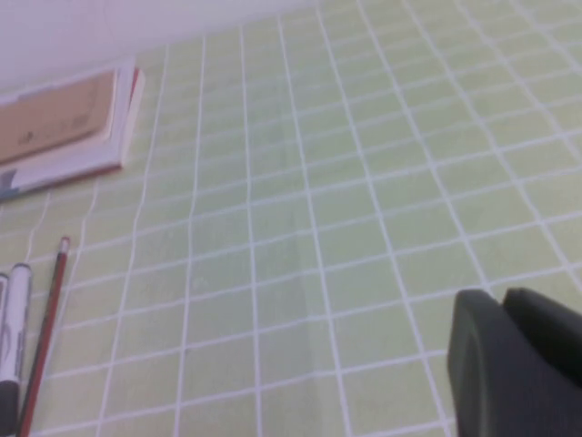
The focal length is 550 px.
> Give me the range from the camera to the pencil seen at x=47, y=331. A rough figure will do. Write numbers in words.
thirty-eight centimetres
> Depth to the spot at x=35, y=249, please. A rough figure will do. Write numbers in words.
forty-five centimetres
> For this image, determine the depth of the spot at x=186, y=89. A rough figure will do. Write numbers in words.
fifty-eight centimetres
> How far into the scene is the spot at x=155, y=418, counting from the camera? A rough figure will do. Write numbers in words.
thirty-one centimetres
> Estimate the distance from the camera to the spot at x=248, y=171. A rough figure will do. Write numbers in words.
forty-six centimetres
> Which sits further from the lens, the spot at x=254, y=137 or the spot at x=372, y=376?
the spot at x=254, y=137
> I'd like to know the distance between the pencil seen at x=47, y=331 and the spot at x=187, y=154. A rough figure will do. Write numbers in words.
nineteen centimetres
